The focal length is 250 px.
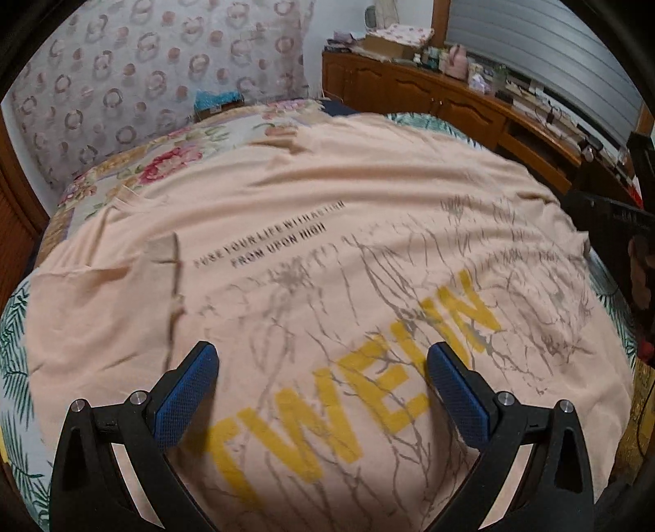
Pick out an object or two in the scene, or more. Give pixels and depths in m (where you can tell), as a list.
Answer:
- patterned headboard cover (143, 82)
- peach T-shirt (327, 228): 0.156 m
- wooden sideboard (450, 102): 0.881 m

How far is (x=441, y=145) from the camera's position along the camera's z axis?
0.788 ft

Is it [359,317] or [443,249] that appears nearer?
[359,317]

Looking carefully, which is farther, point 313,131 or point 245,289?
point 313,131

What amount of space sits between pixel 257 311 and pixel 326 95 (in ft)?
6.736

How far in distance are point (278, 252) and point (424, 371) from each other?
0.335 feet

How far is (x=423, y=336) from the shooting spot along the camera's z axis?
11.8 centimetres

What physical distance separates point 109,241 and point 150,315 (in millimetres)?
91

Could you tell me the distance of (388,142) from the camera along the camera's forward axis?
0.228 m

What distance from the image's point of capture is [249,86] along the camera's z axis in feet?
4.308

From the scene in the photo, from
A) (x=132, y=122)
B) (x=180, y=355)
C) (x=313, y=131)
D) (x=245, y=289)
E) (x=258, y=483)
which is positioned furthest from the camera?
(x=132, y=122)

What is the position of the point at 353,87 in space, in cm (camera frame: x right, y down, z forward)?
(21.3, -125.3, 134.6)

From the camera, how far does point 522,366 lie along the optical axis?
0.330 ft

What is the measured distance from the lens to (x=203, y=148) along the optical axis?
29.77 inches

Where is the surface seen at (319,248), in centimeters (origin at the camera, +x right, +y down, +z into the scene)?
(-0.2, -1.6, 14.7)

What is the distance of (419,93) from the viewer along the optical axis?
0.990 m

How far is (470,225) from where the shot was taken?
160 mm

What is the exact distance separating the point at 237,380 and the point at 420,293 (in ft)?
0.338
